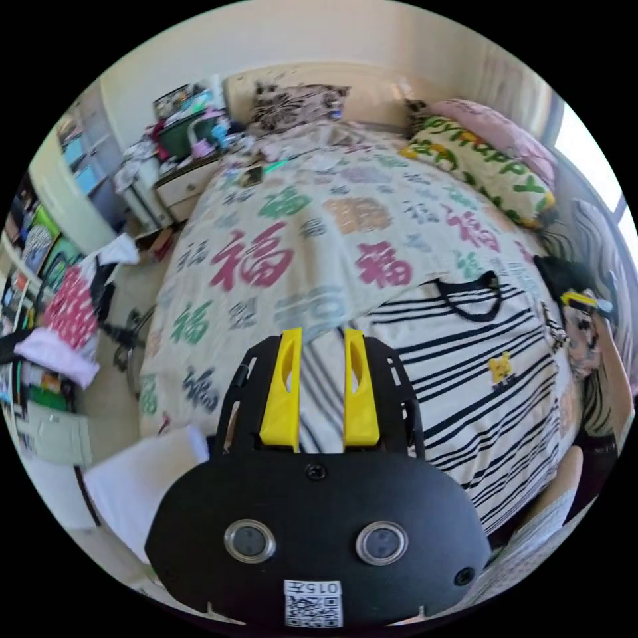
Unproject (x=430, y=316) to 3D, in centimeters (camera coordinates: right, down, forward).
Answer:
(22.0, -1.8, 34.2)

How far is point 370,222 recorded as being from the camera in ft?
1.54

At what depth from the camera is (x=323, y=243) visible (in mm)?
409

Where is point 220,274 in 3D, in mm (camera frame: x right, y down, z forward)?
(-259, -130, 426)

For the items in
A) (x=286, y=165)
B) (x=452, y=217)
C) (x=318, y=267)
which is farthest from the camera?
(x=286, y=165)

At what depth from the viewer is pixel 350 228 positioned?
46.0 cm

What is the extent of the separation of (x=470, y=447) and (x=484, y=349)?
20.3 centimetres

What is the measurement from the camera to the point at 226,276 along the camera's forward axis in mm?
422

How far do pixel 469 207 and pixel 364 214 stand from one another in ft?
1.69

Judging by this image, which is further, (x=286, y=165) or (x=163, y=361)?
(x=286, y=165)

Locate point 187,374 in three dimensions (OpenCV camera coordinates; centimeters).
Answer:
(-27.6, 10.2, 32.0)

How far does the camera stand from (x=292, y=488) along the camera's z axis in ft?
0.14

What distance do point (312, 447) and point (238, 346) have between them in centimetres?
22.8

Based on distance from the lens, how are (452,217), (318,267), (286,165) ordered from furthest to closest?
(286,165)
(452,217)
(318,267)

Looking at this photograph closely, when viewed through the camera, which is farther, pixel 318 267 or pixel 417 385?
pixel 318 267

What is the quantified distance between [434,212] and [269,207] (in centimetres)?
55.3

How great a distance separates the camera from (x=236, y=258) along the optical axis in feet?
1.46

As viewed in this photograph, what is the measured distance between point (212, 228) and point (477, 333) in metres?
0.80

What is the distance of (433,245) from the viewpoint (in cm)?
43.0

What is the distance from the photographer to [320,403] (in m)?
0.29

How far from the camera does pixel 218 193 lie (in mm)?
606

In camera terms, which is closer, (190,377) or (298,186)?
(190,377)

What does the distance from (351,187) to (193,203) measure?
4.178ft
